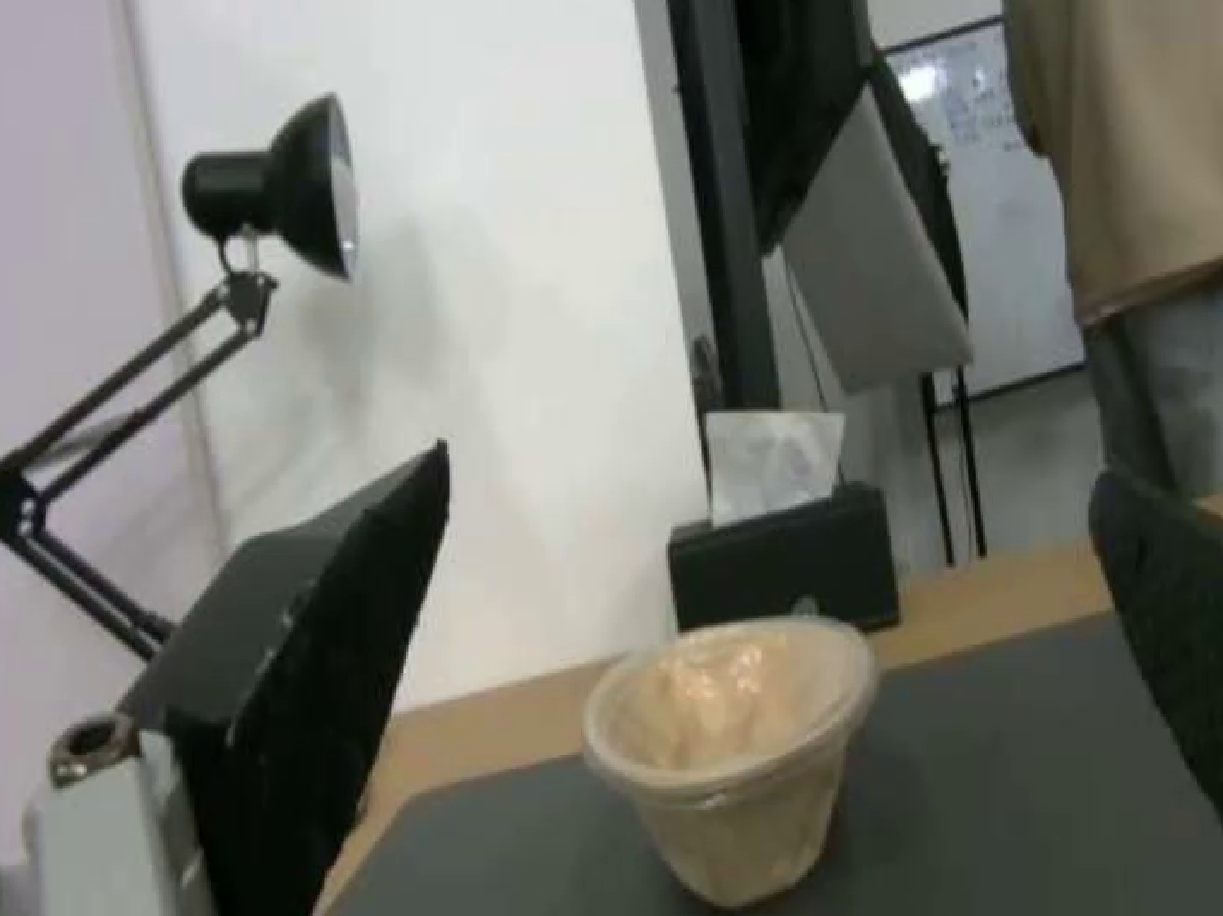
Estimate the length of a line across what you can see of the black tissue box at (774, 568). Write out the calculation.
Physical size ~ 19.3 cm
Endpoints: (673, 582), (892, 552)
Apparent size = sqrt((892 - 673)**2 + (582 - 552)**2) = 221 px
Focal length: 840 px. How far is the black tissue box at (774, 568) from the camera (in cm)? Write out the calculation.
Depth = focal length * physical size / apparent size = 840 * 19.3 / 221 = 73.4 cm
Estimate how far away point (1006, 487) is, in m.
3.06
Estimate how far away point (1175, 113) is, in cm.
122.0
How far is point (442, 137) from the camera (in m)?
0.93
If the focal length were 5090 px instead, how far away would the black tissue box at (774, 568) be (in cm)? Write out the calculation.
Depth = focal length * physical size / apparent size = 5090 * 19.3 / 221 = 444.5 cm
